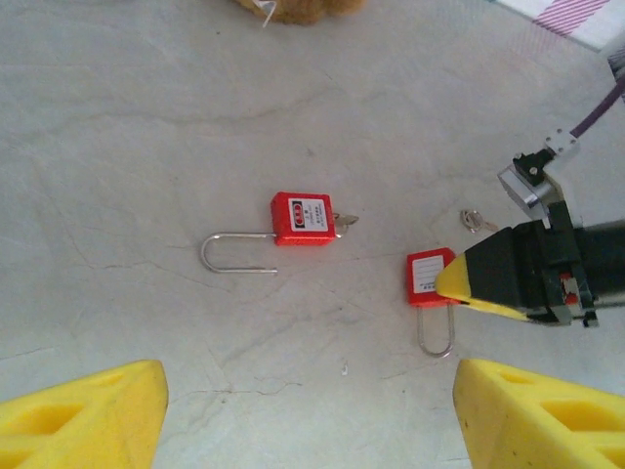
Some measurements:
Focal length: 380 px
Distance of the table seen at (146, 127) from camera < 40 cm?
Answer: Yes.
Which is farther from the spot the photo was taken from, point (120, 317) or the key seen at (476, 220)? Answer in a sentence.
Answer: Depth comparison of point (120, 317) and the key seen at (476, 220): the farther is the key seen at (476, 220).
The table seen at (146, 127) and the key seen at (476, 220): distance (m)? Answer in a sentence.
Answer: The distance from the table seen at (146, 127) to the key seen at (476, 220) is 0.330 m.
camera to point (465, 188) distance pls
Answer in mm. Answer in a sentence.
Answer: Point (465, 188) sits 419 mm from the camera.
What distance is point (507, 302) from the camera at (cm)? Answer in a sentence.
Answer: The distance between the lens and point (507, 302) is 25.8 cm.
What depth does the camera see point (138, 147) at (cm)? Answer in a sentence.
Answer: Relative to the camera, point (138, 147) sits at a depth of 28.5 cm.
